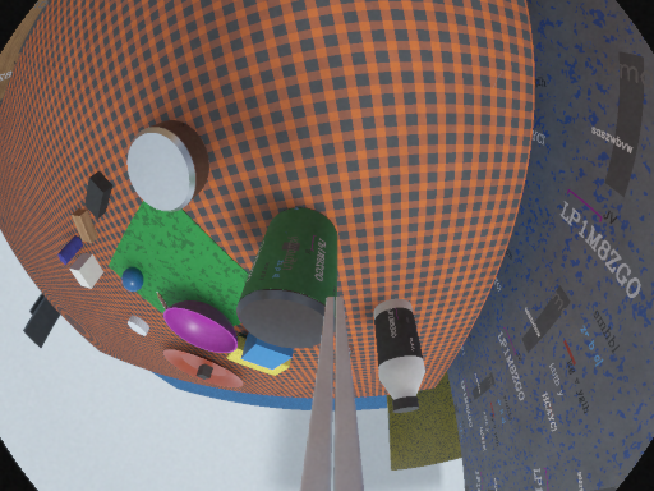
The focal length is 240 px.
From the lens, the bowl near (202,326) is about 36.8 cm away.
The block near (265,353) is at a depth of 31.8 cm.
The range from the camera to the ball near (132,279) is 27.1 cm.
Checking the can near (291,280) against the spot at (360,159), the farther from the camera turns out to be the spot at (360,159).
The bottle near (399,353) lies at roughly 24.1 cm from the camera.
